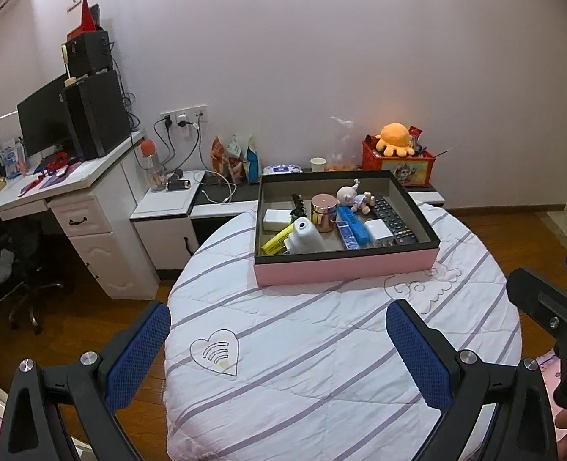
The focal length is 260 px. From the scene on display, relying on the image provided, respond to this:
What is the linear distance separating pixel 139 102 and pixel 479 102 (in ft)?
6.24

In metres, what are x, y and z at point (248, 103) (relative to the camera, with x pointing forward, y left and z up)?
(1.131, 0.162, 0.605)

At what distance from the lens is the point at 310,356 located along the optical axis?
288 millimetres

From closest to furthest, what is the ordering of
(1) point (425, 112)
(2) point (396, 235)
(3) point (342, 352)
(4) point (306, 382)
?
(4) point (306, 382) < (3) point (342, 352) < (2) point (396, 235) < (1) point (425, 112)

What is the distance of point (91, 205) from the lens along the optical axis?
0.81 m

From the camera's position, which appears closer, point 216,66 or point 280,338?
point 280,338

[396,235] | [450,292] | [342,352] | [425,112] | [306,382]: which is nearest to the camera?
[306,382]

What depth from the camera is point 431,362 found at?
0.07m

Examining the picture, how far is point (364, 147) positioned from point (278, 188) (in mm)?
883

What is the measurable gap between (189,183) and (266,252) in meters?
0.92

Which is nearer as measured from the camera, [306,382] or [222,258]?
[306,382]

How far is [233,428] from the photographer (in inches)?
8.60

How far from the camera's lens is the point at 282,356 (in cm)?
28.8

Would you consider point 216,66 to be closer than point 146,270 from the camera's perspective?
Yes

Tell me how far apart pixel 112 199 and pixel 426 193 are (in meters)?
1.43

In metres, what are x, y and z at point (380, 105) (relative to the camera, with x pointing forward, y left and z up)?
(1.132, -0.488, 0.621)

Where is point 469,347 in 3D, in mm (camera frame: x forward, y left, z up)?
(258, -251, -158)

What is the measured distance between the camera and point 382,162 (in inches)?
43.21

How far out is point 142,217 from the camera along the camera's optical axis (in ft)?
3.44

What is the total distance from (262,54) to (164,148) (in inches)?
27.36

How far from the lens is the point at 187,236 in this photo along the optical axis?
113.4cm

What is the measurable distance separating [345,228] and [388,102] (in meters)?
1.02

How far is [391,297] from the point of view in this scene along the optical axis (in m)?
0.35
